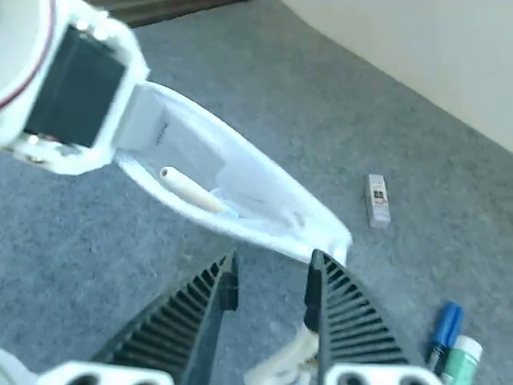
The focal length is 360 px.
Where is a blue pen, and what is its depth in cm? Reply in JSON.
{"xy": [444, 324], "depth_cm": 29.4}
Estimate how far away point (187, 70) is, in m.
0.501
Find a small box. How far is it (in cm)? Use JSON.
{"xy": [376, 200], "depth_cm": 35.9}
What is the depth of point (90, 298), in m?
0.296
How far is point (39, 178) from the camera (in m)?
0.369
